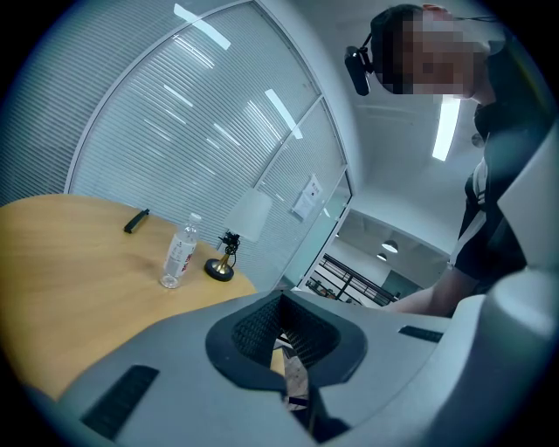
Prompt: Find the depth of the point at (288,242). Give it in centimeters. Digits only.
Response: 165.5

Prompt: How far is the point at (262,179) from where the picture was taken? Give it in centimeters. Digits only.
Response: 102.3

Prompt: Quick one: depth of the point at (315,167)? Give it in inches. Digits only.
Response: 55.5

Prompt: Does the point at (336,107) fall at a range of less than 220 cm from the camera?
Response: yes

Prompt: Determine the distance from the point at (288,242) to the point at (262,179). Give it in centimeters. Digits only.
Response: 89.8

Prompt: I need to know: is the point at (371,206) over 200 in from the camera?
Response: no

